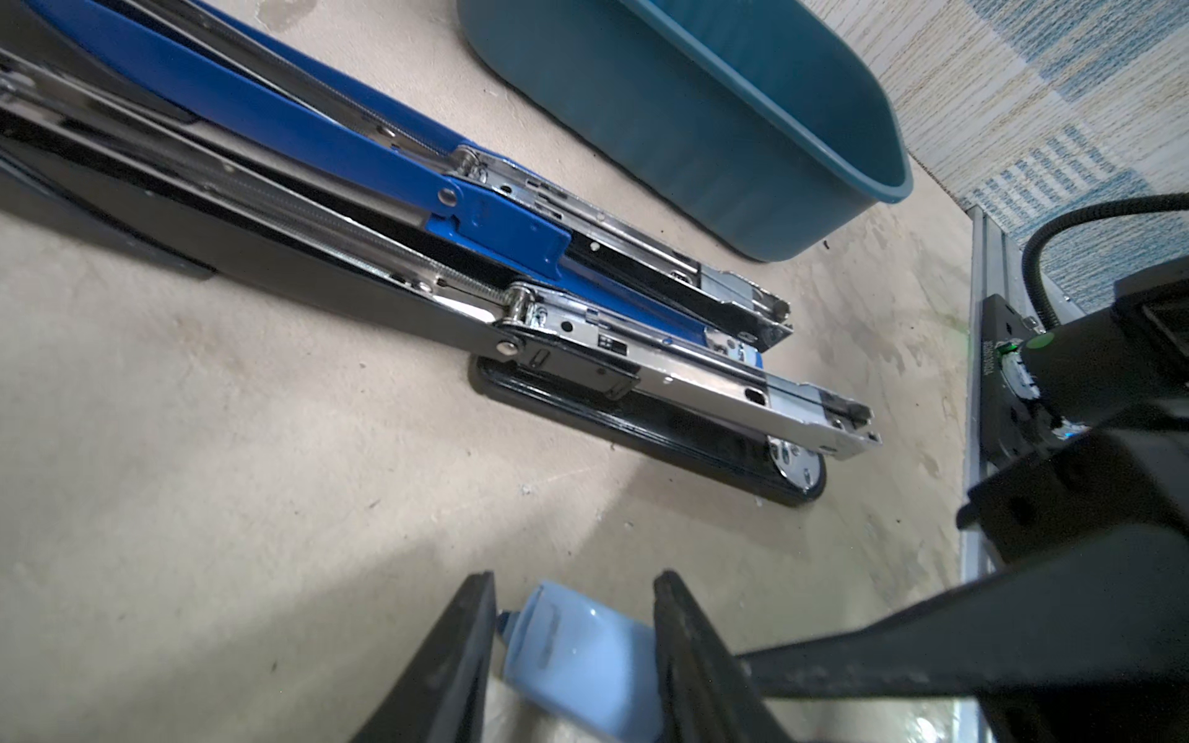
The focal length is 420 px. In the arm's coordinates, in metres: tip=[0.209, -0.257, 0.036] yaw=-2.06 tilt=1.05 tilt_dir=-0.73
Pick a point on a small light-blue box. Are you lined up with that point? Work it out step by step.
Small light-blue box: at (578, 662)
Where the gripper would land if it went straight down: (557, 600)
Error right in the image ≈ 0.005 m
Error up in the image ≈ -0.011 m
Image right, in the arm's axes = (cos(yaw), sin(yaw)) = (cos(-2.06), sin(-2.06)) = (-0.470, -0.883)
Image up, in the arm's axes = (-sin(yaw), cos(yaw)) = (0.883, -0.470)
Move = error right · image right + error up · image up = 0.005 · (-0.470, -0.883) + (-0.011) · (0.883, -0.470) = (-0.012, 0.001) m
New position = tip + move = (0.209, -0.257) + (-0.012, 0.001) = (0.197, -0.256) m
Length of the move = √((-0.012)² + 0.001²) = 0.012 m
Lined up (within 0.02 m)? 0.012 < 0.02, so yes
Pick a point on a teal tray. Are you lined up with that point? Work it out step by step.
Teal tray: at (708, 127)
Where the gripper would land if it went straight down: (557, 600)
Error right in the image ≈ 0.058 m
Error up in the image ≈ 0.167 m
Image right, in the arm's axes = (cos(yaw), sin(yaw)) = (cos(-2.06), sin(-2.06)) = (-0.470, -0.883)
Image up, in the arm's axes = (-sin(yaw), cos(yaw)) = (0.883, -0.470)
Move = error right · image right + error up · image up = 0.058 · (-0.470, -0.883) + 0.167 · (0.883, -0.470) = (0.120, -0.130) m
New position = tip + move = (0.209, -0.257) + (0.120, -0.130) = (0.329, -0.387) m
Length of the move = √(0.120² + (-0.130)²) = 0.177 m
Lined up (within 0.02 m)? 0.177 ≥ 0.02, so no
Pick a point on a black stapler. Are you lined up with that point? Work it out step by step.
Black stapler: at (649, 379)
Where the gripper would land if it went straight down: (557, 600)
Error right in the image ≈ 0.029 m
Error up in the image ≈ 0.058 m
Image right, in the arm's axes = (cos(yaw), sin(yaw)) = (cos(-2.06), sin(-2.06)) = (-0.470, -0.883)
Image up, in the arm's axes = (-sin(yaw), cos(yaw)) = (0.883, -0.470)
Move = error right · image right + error up · image up = 0.029 · (-0.470, -0.883) + 0.058 · (0.883, -0.470) = (0.038, -0.053) m
New position = tip + move = (0.209, -0.257) + (0.038, -0.053) = (0.247, -0.310) m
Length of the move = √(0.038² + (-0.053)²) = 0.065 m
Lined up (within 0.02 m)? 0.065 ≥ 0.02, so no
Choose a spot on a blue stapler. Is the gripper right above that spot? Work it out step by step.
Blue stapler: at (496, 212)
Where the gripper would land if it went straight down: (557, 600)
Error right in the image ≈ -0.025 m
Error up in the image ≈ 0.106 m
Image right, in the arm's axes = (cos(yaw), sin(yaw)) = (cos(-2.06), sin(-2.06)) = (-0.470, -0.883)
Image up, in the arm's axes = (-sin(yaw), cos(yaw)) = (0.883, -0.470)
Move = error right · image right + error up · image up = -0.025 · (-0.470, -0.883) + 0.106 · (0.883, -0.470) = (0.105, -0.028) m
New position = tip + move = (0.209, -0.257) + (0.105, -0.028) = (0.314, -0.285) m
Length of the move = √(0.105² + (-0.028)²) = 0.109 m
Lined up (within 0.02 m)? 0.109 ≥ 0.02, so no
